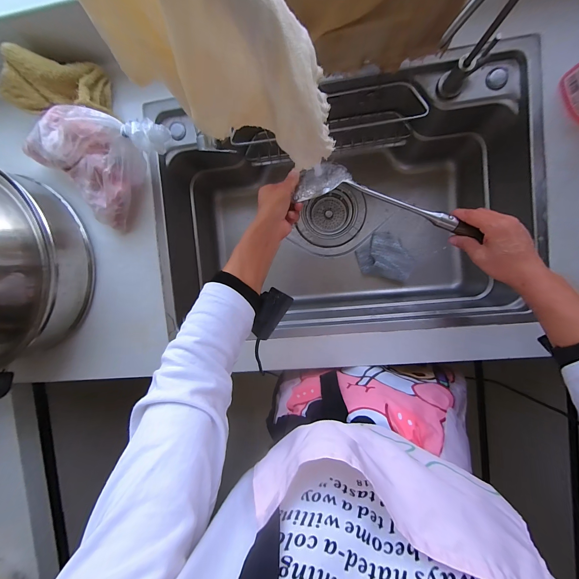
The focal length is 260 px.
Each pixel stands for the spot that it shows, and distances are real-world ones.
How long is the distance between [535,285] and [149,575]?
1.472ft

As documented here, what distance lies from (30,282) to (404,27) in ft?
2.228

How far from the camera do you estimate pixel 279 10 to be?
6.54 inches

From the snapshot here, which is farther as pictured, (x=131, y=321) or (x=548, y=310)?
(x=131, y=321)

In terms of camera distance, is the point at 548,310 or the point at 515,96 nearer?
the point at 548,310

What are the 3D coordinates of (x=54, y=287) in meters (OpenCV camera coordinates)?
(-0.401, -0.003, 0.457)

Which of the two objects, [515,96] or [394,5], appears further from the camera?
[515,96]

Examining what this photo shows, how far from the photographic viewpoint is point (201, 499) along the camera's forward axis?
209 millimetres

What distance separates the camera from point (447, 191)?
25.13 inches

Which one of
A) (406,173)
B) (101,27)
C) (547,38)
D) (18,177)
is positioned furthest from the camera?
(406,173)

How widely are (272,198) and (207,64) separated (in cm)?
19.6

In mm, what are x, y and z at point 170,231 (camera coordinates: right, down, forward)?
(-234, -115, 527)

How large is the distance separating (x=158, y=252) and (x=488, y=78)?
0.659 m

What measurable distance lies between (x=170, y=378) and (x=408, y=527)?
22.5cm

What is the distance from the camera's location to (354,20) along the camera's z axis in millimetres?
350

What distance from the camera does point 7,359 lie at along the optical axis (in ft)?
1.496

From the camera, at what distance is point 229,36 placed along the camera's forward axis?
17.5cm

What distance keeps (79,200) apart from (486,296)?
0.843 meters

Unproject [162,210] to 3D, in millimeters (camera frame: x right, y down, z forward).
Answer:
(-243, -151, 510)

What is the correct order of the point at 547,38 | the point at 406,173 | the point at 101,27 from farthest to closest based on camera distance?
the point at 406,173 → the point at 547,38 → the point at 101,27

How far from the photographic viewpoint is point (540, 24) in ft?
1.414

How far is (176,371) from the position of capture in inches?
10.22

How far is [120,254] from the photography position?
526 mm
